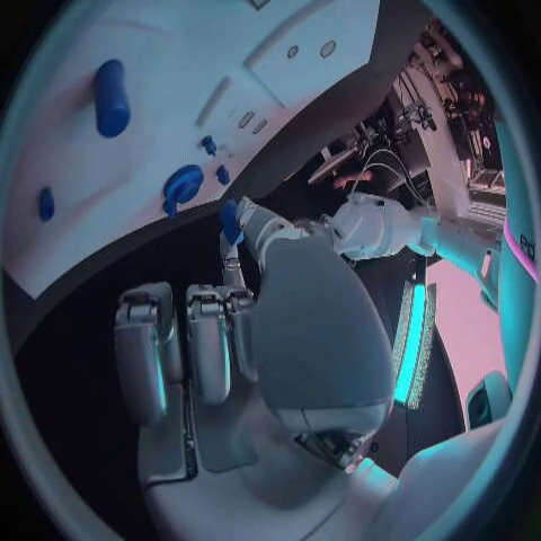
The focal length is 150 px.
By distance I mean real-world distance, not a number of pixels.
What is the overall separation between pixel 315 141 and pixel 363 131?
3.298ft

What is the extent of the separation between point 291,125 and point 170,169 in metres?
0.22

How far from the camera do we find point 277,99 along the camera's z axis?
146 mm

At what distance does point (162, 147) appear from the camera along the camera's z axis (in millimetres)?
111

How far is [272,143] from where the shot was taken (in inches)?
10.55

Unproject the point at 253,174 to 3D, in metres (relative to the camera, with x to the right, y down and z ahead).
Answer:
(-0.035, -0.201, 0.364)

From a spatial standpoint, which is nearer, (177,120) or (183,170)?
(177,120)

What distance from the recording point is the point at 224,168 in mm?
232

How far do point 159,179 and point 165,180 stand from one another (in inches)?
0.42

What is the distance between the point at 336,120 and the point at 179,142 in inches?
15.48

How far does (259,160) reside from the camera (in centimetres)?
30.8

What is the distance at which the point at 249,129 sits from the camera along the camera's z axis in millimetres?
171

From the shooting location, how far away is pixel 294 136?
0.953ft

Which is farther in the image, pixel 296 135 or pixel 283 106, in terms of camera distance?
pixel 296 135

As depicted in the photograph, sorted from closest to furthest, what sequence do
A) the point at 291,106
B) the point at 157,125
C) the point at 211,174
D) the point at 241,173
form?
1. the point at 157,125
2. the point at 291,106
3. the point at 211,174
4. the point at 241,173

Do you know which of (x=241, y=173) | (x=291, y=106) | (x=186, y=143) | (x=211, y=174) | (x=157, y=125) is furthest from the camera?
(x=241, y=173)

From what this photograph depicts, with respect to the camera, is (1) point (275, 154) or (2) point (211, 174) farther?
(1) point (275, 154)

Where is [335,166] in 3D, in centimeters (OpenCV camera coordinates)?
(70.2, -85.2, 131.9)

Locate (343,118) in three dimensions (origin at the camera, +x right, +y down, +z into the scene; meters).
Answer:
(0.214, -0.339, 0.311)

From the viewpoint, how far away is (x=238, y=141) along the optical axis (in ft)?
0.64

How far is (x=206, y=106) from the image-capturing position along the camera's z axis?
106 mm

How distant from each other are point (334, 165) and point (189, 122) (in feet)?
5.19

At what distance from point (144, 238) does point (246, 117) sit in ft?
0.87
